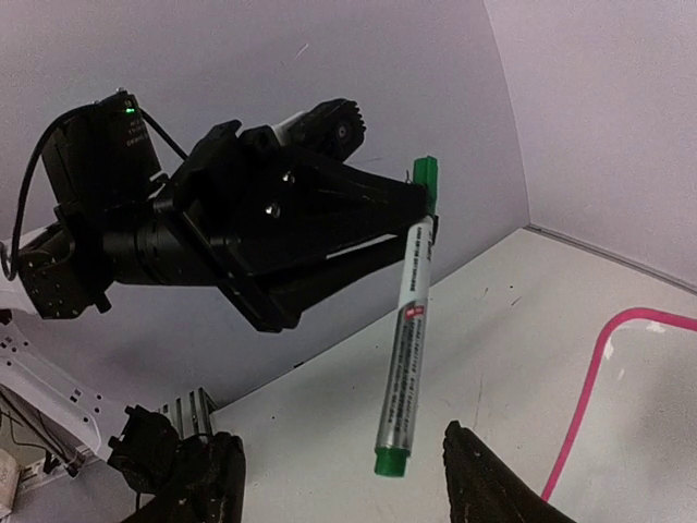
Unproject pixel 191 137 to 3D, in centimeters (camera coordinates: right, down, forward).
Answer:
(-20.3, -16.8, 46.1)

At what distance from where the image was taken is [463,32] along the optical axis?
1.834 ft

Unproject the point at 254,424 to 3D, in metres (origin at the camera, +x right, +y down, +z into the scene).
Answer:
(-0.132, 0.247, 0.526)

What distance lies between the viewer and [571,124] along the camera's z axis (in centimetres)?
53.8

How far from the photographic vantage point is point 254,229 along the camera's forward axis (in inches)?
5.88

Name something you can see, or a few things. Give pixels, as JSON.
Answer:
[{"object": "green marker", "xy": [401, 360]}]

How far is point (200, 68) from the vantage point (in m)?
0.43

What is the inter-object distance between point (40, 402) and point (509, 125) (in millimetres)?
866

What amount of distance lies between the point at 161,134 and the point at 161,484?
0.43 m

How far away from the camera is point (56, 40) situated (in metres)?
0.34

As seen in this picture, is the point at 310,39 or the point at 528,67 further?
the point at 528,67

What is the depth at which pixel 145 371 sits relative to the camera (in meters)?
0.54

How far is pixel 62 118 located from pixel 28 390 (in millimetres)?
321

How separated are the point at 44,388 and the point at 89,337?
0.19 meters

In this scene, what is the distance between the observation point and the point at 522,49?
0.54m

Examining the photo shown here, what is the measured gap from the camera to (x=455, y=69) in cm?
57.6

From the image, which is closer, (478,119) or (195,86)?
(195,86)

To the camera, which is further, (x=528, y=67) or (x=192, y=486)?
(x=528, y=67)
